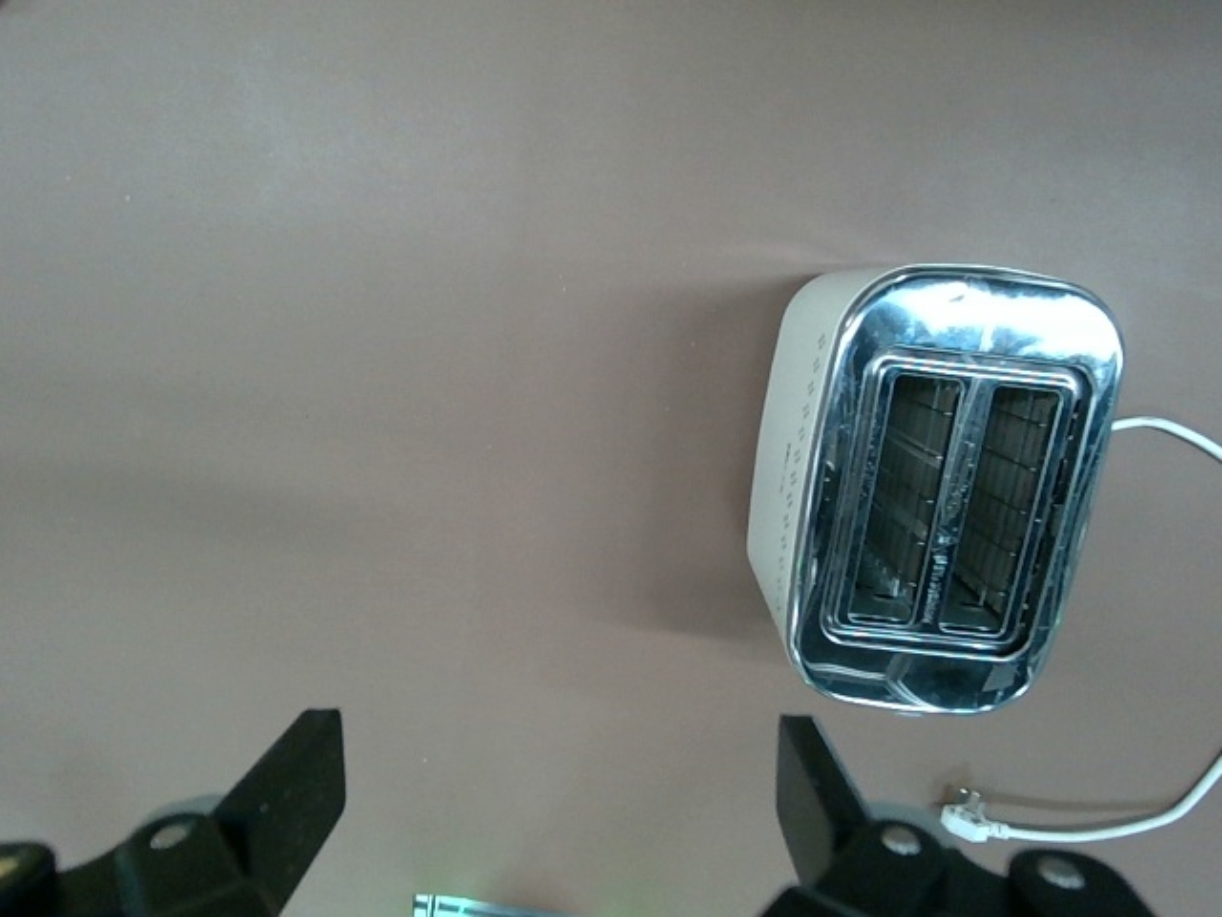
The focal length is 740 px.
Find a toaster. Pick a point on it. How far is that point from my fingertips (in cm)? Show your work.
Where the fingertips would meet: at (567, 730), depth: about 16.4 cm
Toaster: at (940, 405), depth: about 41.1 cm
Forward = object depth - fingertip depth = 41.1 - 16.4 = 24.7 cm
Right of the fingertips: about 19.2 cm
Down from the fingertips: about -9.1 cm
Total distance = sqrt(forward^2 + right^2 + down^2) = sqrt(24.7^2 + 19.2^2 + (-9.1)^2) = 32.6 cm
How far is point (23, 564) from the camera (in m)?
0.61
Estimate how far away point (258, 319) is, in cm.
56.4
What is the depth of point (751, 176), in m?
0.53
